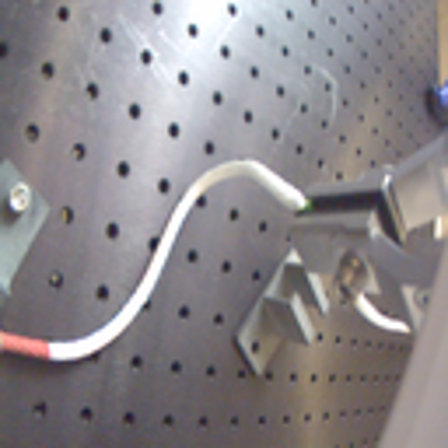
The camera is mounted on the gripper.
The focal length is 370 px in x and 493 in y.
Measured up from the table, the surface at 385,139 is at 0.0 in.
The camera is 7.1 in above the table.
